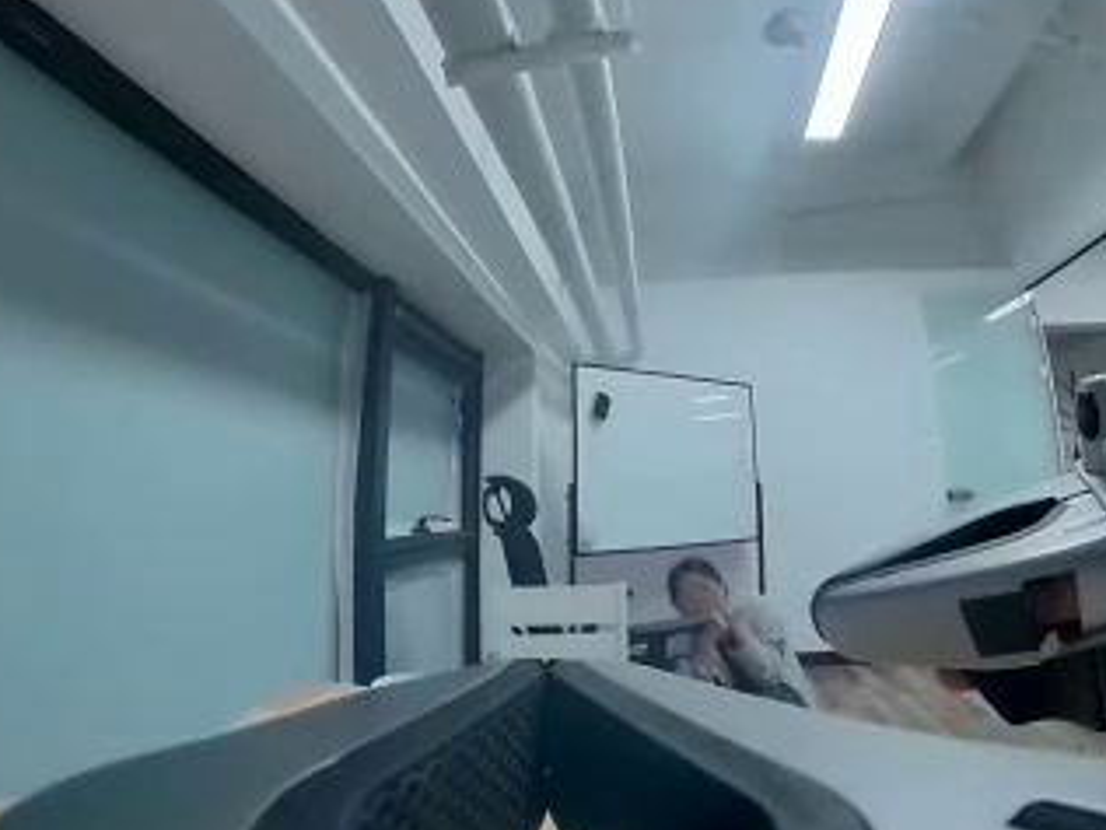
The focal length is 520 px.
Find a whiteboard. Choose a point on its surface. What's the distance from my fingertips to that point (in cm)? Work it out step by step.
Where the fingertips would meet: pixel (592, 645), depth: about 11.0 cm
Whiteboard: pixel (670, 464), depth: about 261.9 cm
Ahead = object depth - fingertip depth = 261.9 - 11.0 = 250.9 cm
Right of the fingertips: about 57.0 cm
Down from the fingertips: about 25.2 cm
Total distance = sqrt(ahead^2 + right^2 + down^2) = sqrt(250.9^2 + 57.0^2 + 25.2^2) = 258.5 cm
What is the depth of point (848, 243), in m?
3.263
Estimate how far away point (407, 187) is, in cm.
126.3
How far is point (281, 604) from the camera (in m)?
1.216
